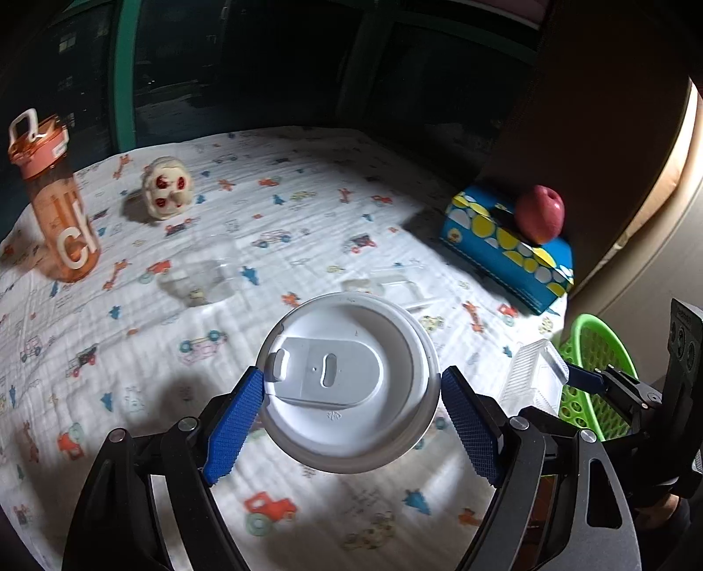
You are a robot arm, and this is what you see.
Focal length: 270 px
how far the point at (421, 426) from the point at (343, 221)
(A) 13.5 inches
(B) 23.1 inches
=> A
how far the point at (299, 99) from the point at (375, 83)
(A) 38.9 inches
(B) 9.7 inches
(C) 19.4 inches
(D) 78.0 inches
=> B
how far the point at (421, 75) from the point at (276, 212)
(A) 22.6 inches
(B) 10.9 inches
=> A
Give the depth of the point at (421, 426) relative to the camera.
(A) 5.8 inches
(B) 2.9 inches
(C) 2.0 inches
(D) 4.1 inches
=> D
Is the point at (421, 75) set back farther from the camera than the point at (360, 517)?
(A) Yes
(B) No
=> A
What depth does the camera see the point at (375, 83) at?
(A) 24.2 inches
(B) 52.0 inches
=> A
how far away is the point at (299, 99) from the camera in this shot
(A) 14.4 inches
(B) 22.0 inches
=> B
How far from the camera would you say the point at (276, 212) is?
(A) 20.8 inches
(B) 14.8 inches
=> B
